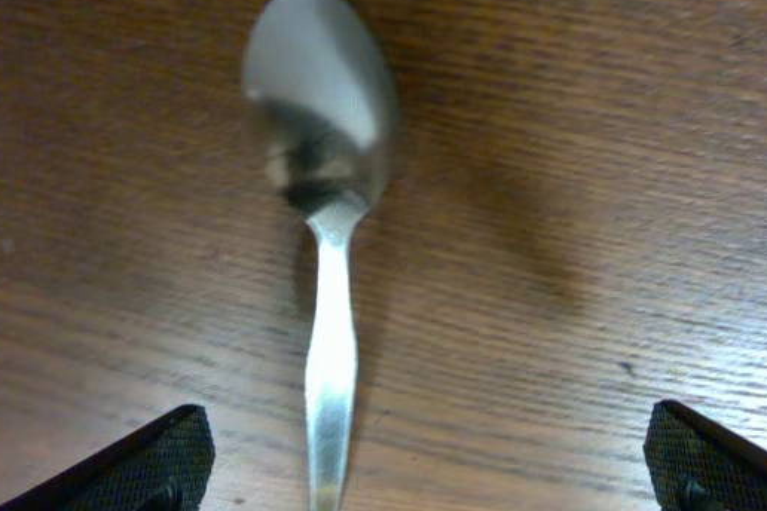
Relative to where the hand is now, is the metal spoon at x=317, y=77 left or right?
Pretty sure it's left.
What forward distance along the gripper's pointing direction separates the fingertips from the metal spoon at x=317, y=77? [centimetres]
I'd say 2.4 cm.
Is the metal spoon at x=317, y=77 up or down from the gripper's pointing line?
It's up.
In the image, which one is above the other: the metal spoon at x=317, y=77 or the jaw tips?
In the image, the metal spoon at x=317, y=77 is above the jaw tips.
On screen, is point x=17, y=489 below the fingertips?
Yes.
